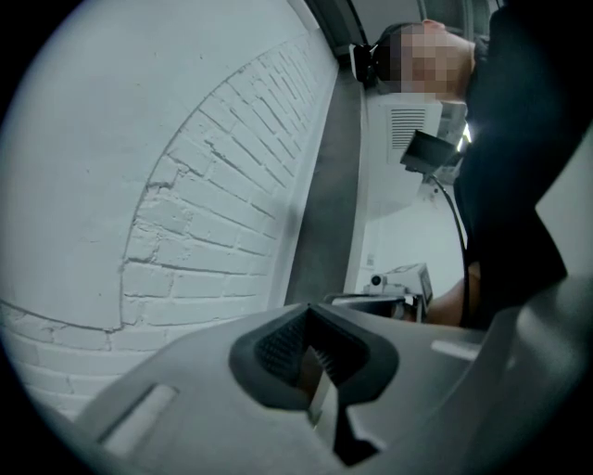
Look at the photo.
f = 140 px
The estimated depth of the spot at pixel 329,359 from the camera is 3.1 inches.
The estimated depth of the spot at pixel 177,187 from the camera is 8.0 inches.
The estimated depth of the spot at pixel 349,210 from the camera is 18.2 inches.
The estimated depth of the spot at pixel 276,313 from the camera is 3.6 inches.
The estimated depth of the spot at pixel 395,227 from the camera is 100.2 inches.
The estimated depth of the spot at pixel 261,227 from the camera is 16.1 inches.
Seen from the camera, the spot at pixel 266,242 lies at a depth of 17.0 inches.
